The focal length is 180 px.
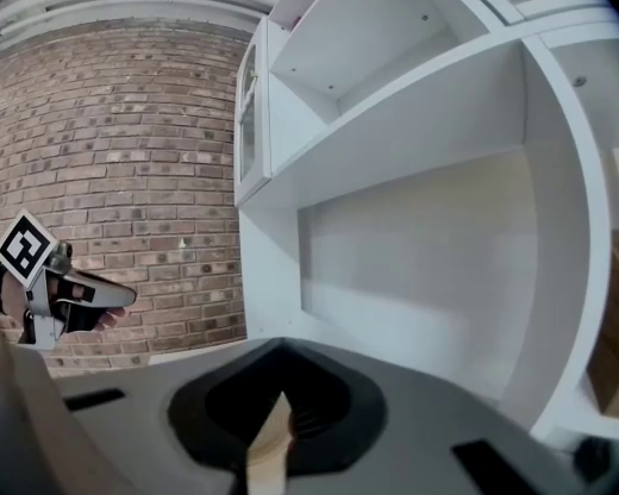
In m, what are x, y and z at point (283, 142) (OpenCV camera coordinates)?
(-0.054, -0.244, 0.379)

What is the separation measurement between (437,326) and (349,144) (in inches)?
18.10

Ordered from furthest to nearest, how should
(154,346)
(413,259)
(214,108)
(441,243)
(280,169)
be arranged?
(214,108), (154,346), (413,259), (441,243), (280,169)

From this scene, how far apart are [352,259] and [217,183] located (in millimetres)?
620

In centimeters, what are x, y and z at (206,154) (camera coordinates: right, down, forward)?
(-42.5, -40.2, 63.5)

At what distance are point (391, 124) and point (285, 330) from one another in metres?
0.74

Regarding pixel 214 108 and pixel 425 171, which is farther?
pixel 214 108

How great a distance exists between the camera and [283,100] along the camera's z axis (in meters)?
0.38

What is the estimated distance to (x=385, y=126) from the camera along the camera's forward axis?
193mm

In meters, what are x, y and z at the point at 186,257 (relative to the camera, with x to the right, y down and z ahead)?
(-0.478, 0.039, 0.603)

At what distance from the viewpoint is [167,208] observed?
0.55 metres

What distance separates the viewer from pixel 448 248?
37.4cm

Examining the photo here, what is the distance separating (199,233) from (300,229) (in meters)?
0.43

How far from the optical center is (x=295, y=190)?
467 millimetres

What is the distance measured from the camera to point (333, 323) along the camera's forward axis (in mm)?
707

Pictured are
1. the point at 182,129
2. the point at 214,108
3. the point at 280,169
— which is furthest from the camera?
the point at 214,108

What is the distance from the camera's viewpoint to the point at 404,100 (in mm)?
143

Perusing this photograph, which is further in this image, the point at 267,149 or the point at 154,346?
the point at 154,346

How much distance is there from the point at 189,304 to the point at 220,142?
710 mm

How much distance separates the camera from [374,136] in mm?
216

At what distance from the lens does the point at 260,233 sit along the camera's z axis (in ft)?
2.10

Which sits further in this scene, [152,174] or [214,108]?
[214,108]

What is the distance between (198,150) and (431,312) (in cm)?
98.1
